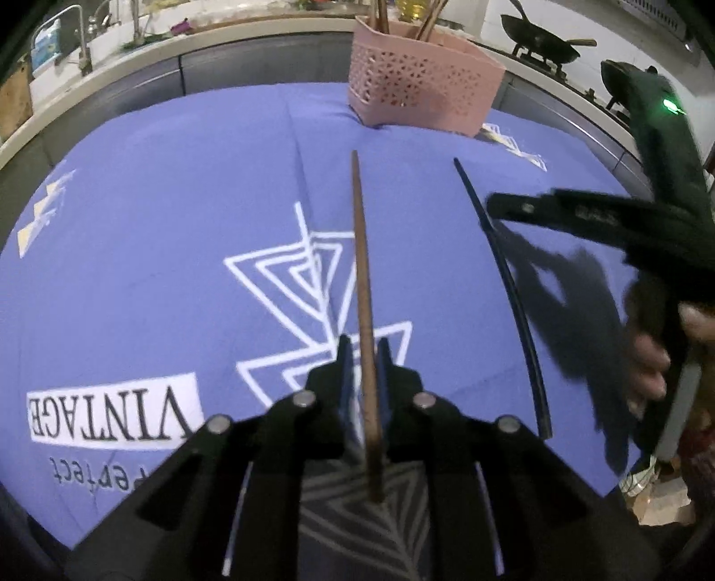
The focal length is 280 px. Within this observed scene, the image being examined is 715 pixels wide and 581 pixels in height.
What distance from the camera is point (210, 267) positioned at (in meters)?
0.141

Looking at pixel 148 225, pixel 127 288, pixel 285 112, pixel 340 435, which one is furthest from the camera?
pixel 285 112

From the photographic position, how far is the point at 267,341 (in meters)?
0.126

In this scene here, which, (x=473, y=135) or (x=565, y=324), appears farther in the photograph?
(x=473, y=135)

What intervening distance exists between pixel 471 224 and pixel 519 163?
169 millimetres

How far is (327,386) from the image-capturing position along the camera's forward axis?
0.090 meters

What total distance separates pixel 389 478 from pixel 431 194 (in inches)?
7.60

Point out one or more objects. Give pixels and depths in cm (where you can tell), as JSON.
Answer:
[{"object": "pink perforated utensil basket", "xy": [421, 93], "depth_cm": 23.1}, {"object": "stove", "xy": [547, 62]}, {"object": "brown wooden chopstick", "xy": [360, 268], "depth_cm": 14.9}, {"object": "blue cloth", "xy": [157, 214], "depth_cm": 15.5}, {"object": "dark chopstick", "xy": [504, 277], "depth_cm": 17.0}]

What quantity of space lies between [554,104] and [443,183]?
64.9 cm

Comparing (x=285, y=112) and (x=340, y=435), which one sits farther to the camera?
(x=285, y=112)

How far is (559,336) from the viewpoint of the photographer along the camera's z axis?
0.502ft

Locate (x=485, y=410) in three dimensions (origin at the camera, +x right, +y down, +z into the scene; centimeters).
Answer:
(6.5, 6.7, 12.4)

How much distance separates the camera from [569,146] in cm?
41.3

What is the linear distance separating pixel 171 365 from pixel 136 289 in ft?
0.185

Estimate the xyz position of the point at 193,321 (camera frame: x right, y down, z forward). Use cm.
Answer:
(-8.7, 2.0, 12.3)

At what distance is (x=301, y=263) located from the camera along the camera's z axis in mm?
151

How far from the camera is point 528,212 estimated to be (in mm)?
144

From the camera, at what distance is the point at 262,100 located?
0.276 metres
